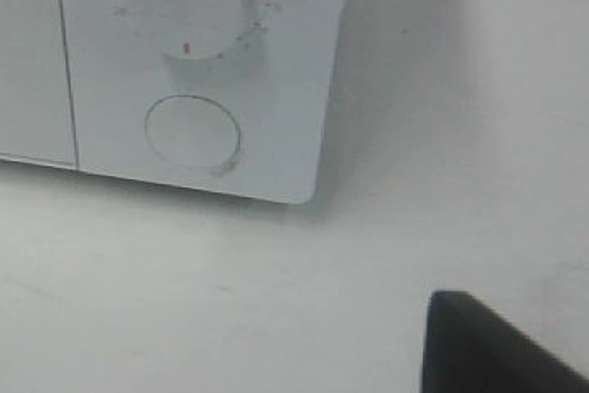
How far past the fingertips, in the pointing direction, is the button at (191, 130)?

18.1 cm

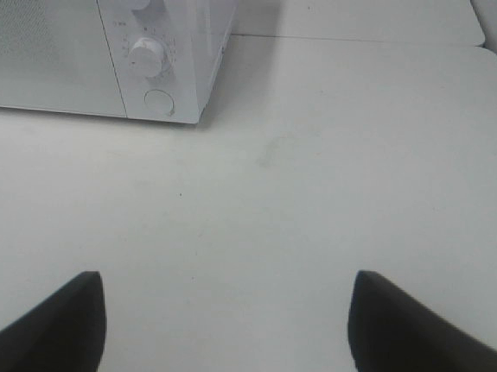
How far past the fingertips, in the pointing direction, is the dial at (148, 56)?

37.3 cm

